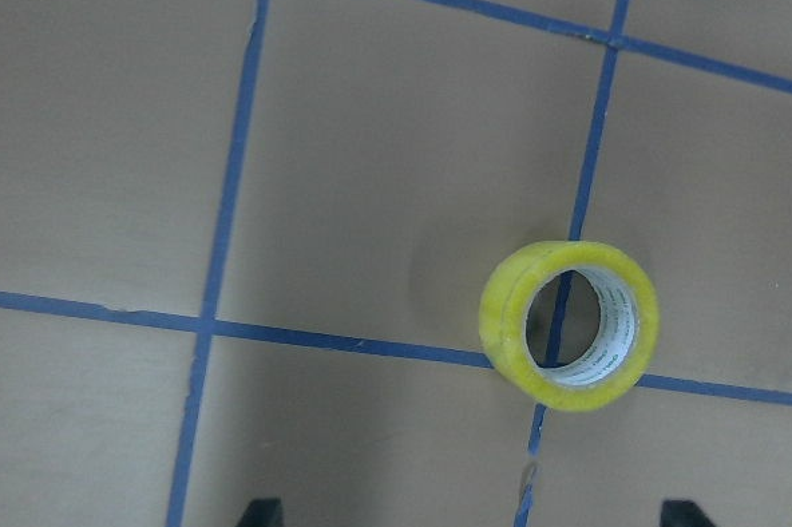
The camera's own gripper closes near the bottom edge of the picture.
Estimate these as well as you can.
- In gripper-forward terms, how far away is the tape seen at column 585, row 384 from the tips? (in centimetres) No need to be exact. Write numbers in words.
- Twenty-five centimetres
- Based on this wrist cam shot, is the tape seen at column 585, row 384 left of where the TCP is now?
- No
